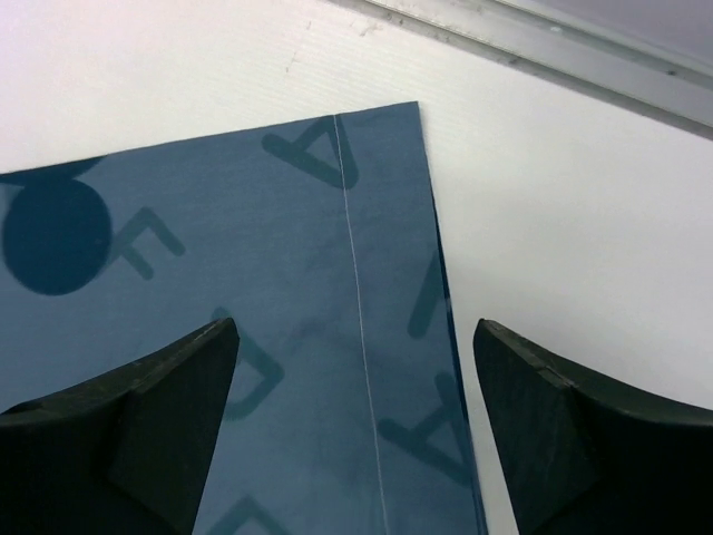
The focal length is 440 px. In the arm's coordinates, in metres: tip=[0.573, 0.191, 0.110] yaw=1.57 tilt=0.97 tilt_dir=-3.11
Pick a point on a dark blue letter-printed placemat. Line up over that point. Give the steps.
Dark blue letter-printed placemat: pixel (293, 229)
Going straight down, the gripper lands at: (364, 323)
Offset right in the picture ≈ -0.040 m
Offset up in the picture ≈ 0.053 m
Picture right, in the arm's axes = (cos(yaw), sin(yaw)) = (cos(1.57), sin(1.57)) = (0.001, 1.000)
Picture up, in the arm's axes = (-sin(yaw), cos(yaw)) = (-1.000, 0.001)
Move = offset right × picture right + offset up × picture up = -0.040 × (0.001, 1.000) + 0.053 × (-1.000, 0.001) = (-0.053, -0.040) m
Goal = tip + move = (0.573, 0.191) + (-0.053, -0.040) = (0.520, 0.151) m
Length of the move = √((-0.053)² + (-0.040)²) = 0.066 m
Lined up before the move (within 0.02 m)? 0.066 ≥ 0.02, so no
